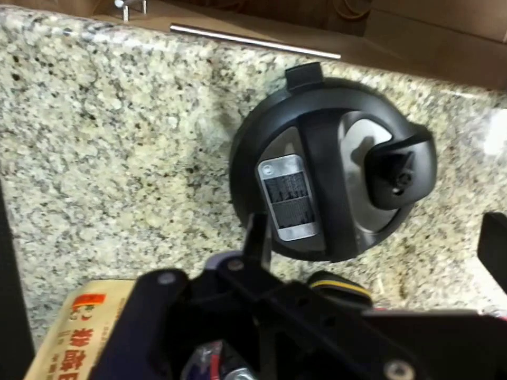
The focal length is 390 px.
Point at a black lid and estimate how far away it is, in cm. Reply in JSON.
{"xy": [335, 184], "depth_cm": 36.5}
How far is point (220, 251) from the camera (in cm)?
49.9
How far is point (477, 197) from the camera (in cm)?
51.7
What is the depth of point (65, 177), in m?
0.42
